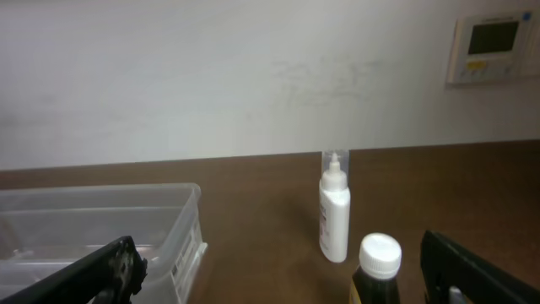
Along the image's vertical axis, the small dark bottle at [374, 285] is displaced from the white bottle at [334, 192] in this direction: down.
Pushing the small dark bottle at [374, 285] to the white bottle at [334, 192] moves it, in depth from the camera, farther
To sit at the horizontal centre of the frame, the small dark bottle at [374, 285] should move left.
